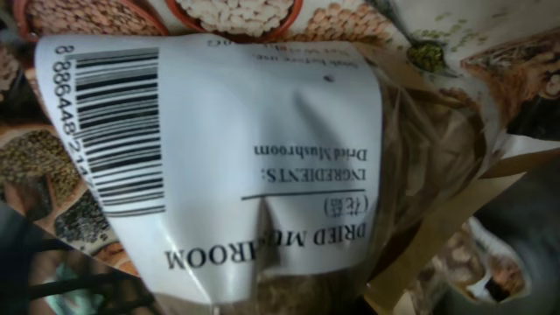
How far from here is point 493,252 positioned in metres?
0.260

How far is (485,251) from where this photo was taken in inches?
10.35

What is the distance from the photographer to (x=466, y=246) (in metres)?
0.269

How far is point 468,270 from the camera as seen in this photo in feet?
0.861

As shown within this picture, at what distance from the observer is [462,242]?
271 mm

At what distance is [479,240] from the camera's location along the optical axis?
0.267 m
